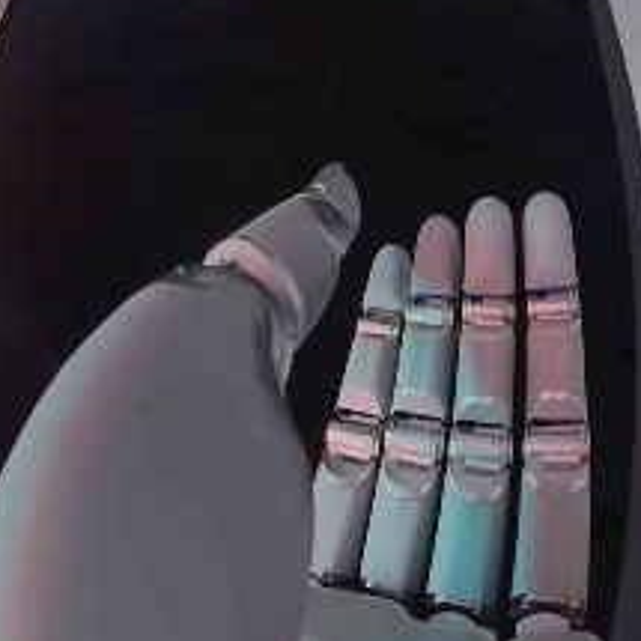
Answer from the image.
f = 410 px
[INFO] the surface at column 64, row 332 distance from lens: 660 mm.
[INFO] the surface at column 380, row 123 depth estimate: 613 mm.
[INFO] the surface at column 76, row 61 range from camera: 839 mm.
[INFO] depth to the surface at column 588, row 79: 579 mm.
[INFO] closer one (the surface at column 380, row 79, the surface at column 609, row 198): The surface at column 609, row 198.
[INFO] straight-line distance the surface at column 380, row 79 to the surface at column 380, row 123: 78 mm.
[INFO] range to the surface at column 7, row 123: 862 mm.
